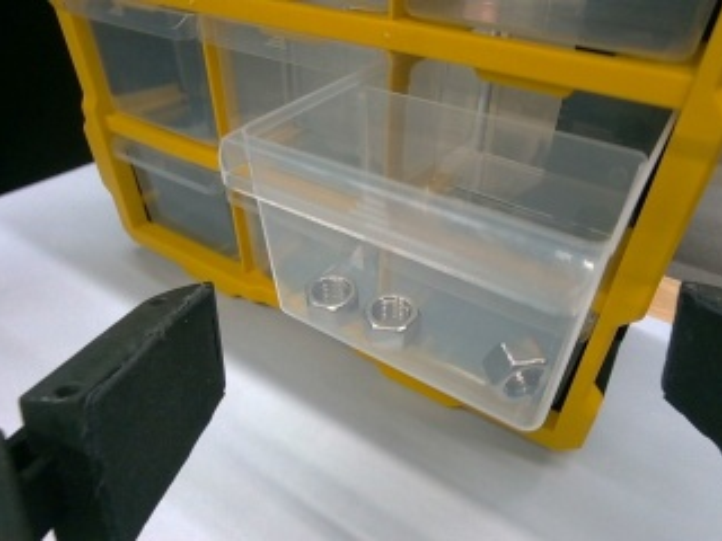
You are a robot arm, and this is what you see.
[request] Is the spot at (655, 472) more in the foreground than the spot at (253, 271)? Format: JSON
[reply] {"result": true}
[request] how far the spot at (520, 75) from the spot at (229, 454)
Give it in millimetres. Format: JSON
[reply] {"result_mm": 247}
[request] Find the distance between the spot at (229, 454) and the camera. Give it in millimetres. Format: JSON
[reply] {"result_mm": 285}
